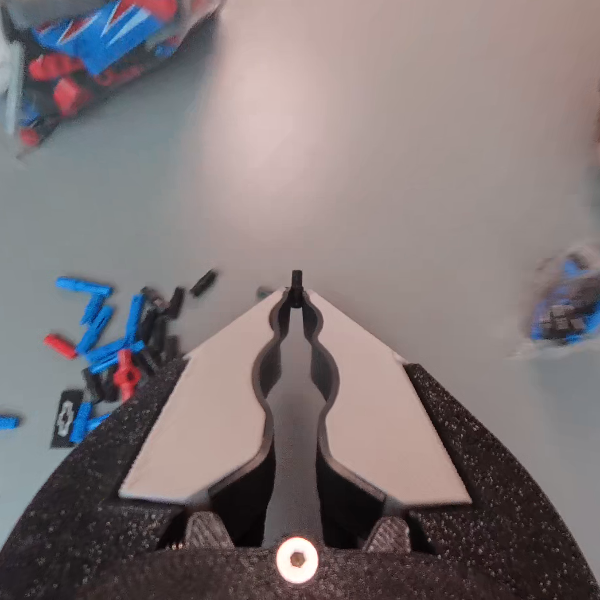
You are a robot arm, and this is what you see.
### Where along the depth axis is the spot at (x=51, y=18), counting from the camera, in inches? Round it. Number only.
6

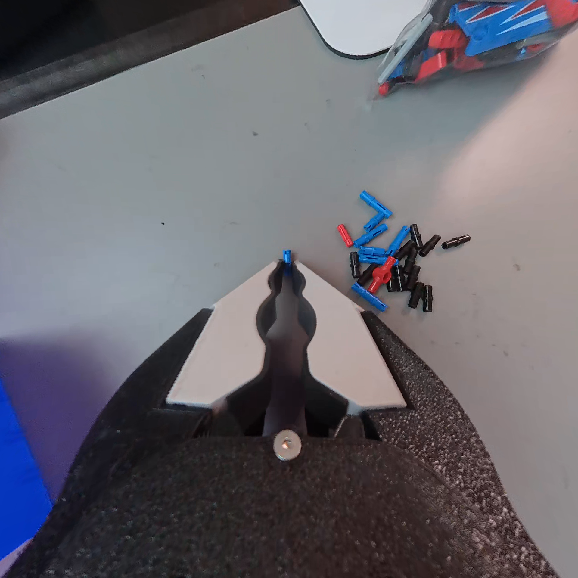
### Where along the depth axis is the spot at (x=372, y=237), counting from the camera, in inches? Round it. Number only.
6

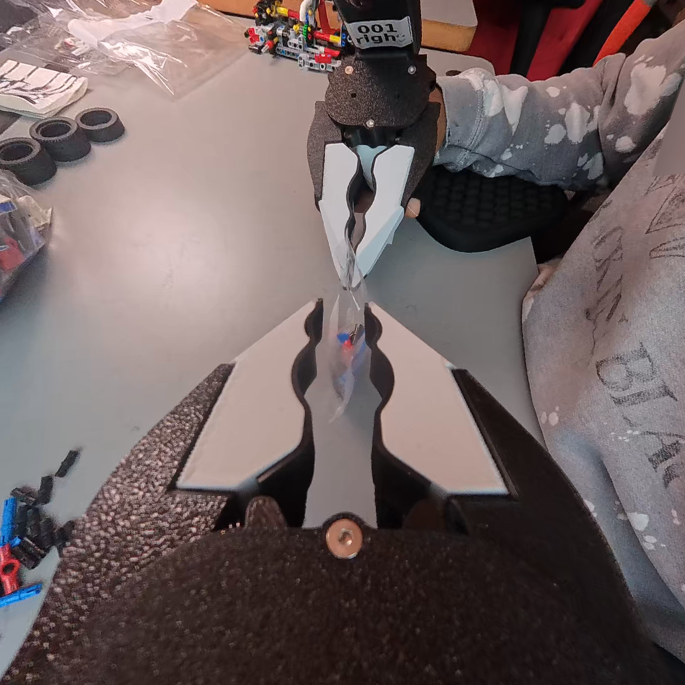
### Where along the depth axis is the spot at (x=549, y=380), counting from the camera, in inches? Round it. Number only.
9

